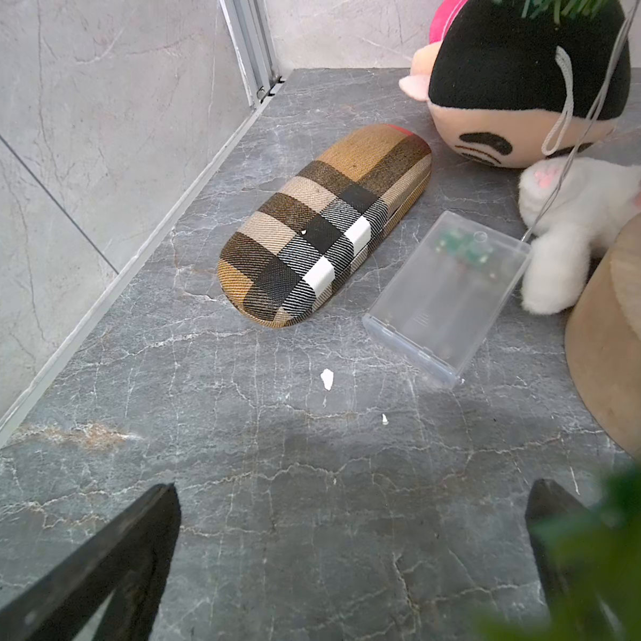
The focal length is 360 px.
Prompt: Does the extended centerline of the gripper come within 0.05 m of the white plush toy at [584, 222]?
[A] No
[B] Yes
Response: A

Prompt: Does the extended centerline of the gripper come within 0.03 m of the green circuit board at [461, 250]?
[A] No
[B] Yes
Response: A

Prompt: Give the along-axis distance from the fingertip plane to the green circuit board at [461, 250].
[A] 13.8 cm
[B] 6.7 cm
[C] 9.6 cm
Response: A

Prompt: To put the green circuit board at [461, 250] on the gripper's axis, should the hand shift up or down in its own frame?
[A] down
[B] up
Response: B

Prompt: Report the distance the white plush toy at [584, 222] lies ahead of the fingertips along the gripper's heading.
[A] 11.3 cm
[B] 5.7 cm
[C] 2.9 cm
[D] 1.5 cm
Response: A

